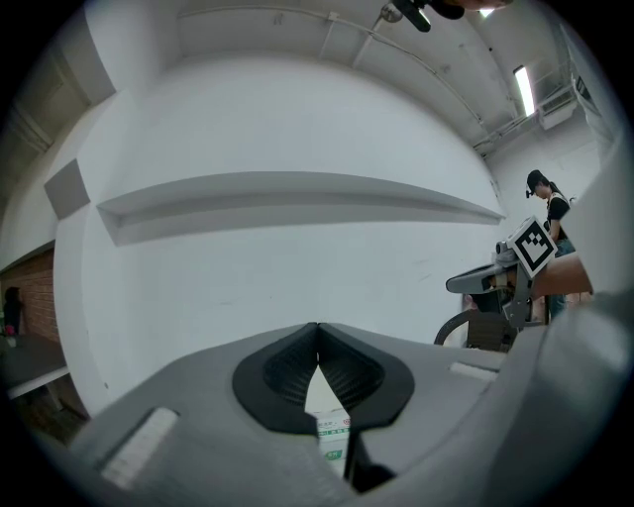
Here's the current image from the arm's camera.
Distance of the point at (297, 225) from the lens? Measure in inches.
25.8 in
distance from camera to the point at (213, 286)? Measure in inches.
20.2 in
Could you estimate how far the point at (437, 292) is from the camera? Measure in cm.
86.1 cm
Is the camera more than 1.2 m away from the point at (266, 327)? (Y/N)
N
